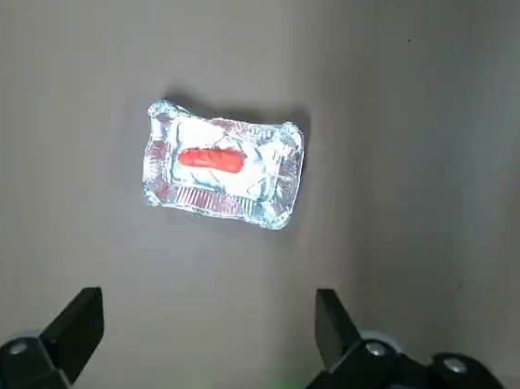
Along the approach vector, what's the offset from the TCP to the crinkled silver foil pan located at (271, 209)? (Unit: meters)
The along-axis distance from the fingertips to the crinkled silver foil pan located at (271, 209) works out to 0.375 m.
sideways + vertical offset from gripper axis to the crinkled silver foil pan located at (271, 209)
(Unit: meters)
To center the crinkled silver foil pan located at (271, 209) on the tool axis, the gripper moves 0.062 m right and 0.045 m down.
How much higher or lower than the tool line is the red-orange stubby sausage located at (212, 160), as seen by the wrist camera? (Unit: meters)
For the arm to point straight at the red-orange stubby sausage located at (212, 160), its up/down shift in the gripper's own frame is 0.028 m up.
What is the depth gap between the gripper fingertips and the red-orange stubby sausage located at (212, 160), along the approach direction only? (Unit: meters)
The approach-axis offset between the TCP and the red-orange stubby sausage located at (212, 160) is 0.378 m.
